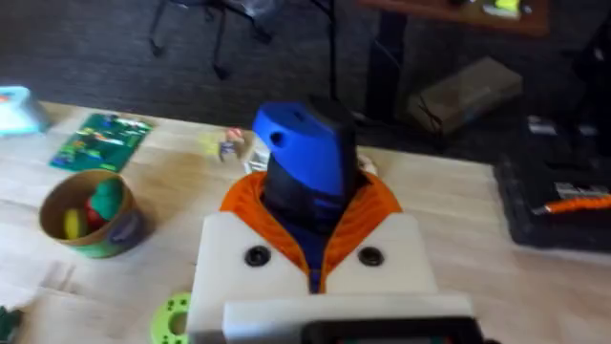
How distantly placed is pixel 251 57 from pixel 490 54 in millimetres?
1802

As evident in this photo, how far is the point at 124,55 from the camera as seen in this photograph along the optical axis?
8.945ft

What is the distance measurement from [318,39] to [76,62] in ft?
6.169

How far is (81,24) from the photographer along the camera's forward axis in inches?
119.21

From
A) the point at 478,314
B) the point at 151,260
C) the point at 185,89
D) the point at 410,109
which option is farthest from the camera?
the point at 185,89

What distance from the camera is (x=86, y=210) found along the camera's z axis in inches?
24.93

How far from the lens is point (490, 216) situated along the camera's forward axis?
0.671 m

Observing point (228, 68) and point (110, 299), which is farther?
point (228, 68)

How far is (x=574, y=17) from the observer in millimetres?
2951

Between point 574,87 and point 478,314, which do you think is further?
point 574,87

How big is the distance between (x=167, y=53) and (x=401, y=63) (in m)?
1.904

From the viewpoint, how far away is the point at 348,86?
2.470 meters

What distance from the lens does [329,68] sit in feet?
8.270

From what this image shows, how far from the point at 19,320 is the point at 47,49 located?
300.8 centimetres

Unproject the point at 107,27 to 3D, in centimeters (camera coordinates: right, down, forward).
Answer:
(-173.3, -120.1, 299.2)

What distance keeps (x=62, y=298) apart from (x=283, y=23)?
9.337ft

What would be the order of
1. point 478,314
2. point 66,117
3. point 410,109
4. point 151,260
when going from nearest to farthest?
1. point 478,314
2. point 151,260
3. point 66,117
4. point 410,109

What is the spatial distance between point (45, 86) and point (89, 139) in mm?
2258

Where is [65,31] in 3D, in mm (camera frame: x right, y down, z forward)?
(-2071, -1156, 2961)

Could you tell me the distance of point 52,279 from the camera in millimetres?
599

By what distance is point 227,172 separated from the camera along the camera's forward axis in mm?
748

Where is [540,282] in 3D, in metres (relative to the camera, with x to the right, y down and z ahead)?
(0.389, 0.194, 0.588)

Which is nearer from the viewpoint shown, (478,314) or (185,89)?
(478,314)
